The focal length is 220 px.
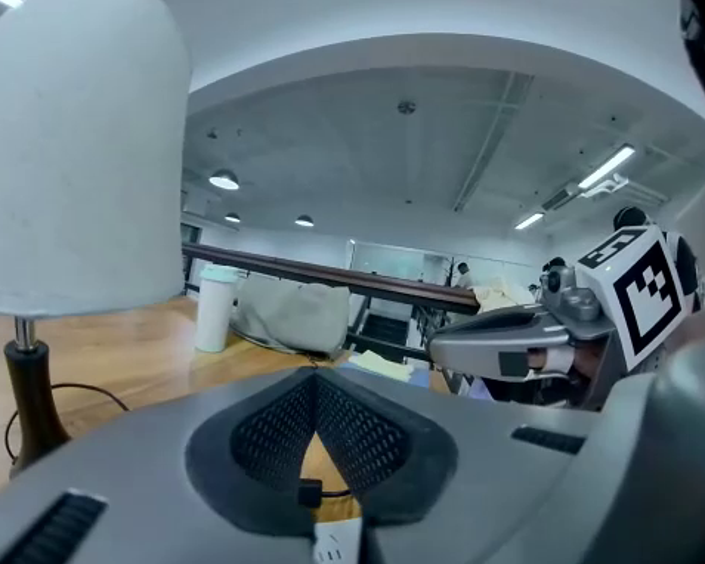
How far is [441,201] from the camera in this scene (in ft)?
15.597

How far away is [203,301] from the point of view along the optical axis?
1.329ft

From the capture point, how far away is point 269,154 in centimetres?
356.9

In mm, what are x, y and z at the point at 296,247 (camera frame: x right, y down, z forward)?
(-1480, -914, 5705)

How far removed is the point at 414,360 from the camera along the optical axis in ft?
2.466

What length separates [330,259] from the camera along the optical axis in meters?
5.682

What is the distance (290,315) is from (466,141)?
360.3cm

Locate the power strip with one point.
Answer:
[336,554]

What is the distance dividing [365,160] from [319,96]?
149.6cm

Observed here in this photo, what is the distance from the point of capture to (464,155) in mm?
3119

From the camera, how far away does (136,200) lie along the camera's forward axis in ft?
0.218

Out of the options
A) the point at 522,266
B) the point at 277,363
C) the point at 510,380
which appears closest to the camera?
the point at 510,380

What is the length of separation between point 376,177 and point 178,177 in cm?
455.5

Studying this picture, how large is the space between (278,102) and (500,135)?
313.5 centimetres

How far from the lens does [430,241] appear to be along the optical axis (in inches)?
210.96

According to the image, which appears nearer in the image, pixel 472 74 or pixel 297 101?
pixel 472 74

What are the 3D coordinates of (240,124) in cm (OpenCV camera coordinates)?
(-174.1, -251.7, 274.8)

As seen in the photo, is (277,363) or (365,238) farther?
(365,238)
